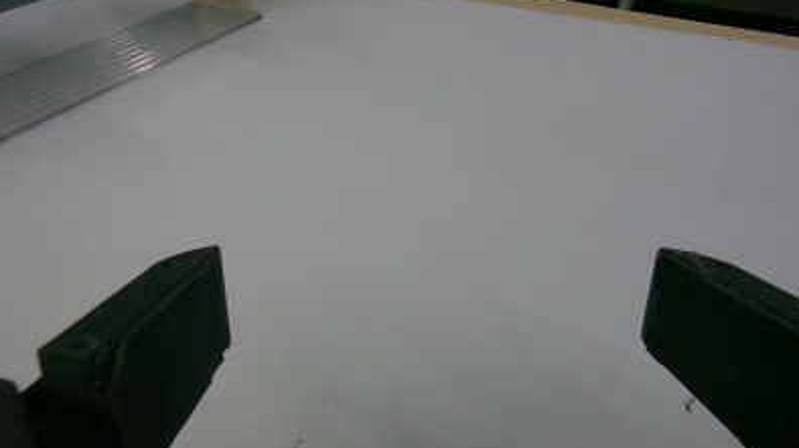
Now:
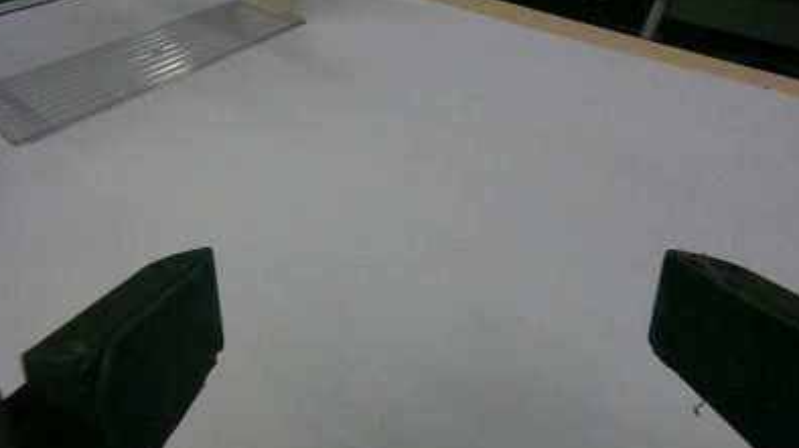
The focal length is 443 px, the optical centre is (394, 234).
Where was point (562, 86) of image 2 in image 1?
[524, 55]
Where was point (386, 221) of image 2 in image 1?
[345, 200]
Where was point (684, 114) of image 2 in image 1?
[649, 71]
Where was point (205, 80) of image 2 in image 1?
[160, 79]
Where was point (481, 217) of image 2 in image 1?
[443, 187]
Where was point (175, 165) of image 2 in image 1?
[128, 163]
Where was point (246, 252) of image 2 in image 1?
[200, 242]
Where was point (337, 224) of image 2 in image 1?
[295, 206]
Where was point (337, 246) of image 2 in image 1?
[295, 228]
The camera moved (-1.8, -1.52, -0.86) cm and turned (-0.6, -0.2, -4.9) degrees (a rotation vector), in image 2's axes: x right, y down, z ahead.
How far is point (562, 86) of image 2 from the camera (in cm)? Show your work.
Same point in image 1: (524, 55)
Lens distortion: small
Without the rotation = (524, 55) rotated by (0.6, 0.2, 4.9) degrees = (541, 61)
Parallax in y = 61 - 86 = -25 px
Pixels from centre = 61 - 234 = -173 px
Depth = (focal length × move down - pixels from centre × move ahead) / parallax = (443 × (-1.52) - (-173) × (-0.86)) / (-25) = (-673.36 - 148.78) / (-25) = -822.14 / (-25) = 32.9 cm
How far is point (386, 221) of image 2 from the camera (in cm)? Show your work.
Same point in image 1: (345, 200)
Lens distortion: small
Without the rotation = (345, 200) rotated by (0.6, 0.2, 4.9) degrees = (350, 191)
Parallax in x = 350 - 386 = -36 px
Pixels from centre = 350 - 394 = -44 px
Depth = (focal length × move right - pixels from centre × move ahead) / parallax = (443 × (-1.8) - (-44) × (-0.86)) / (-36) = (-797.4 - 37.84) / (-36) = -835.24 / (-36) = 23.2 cm
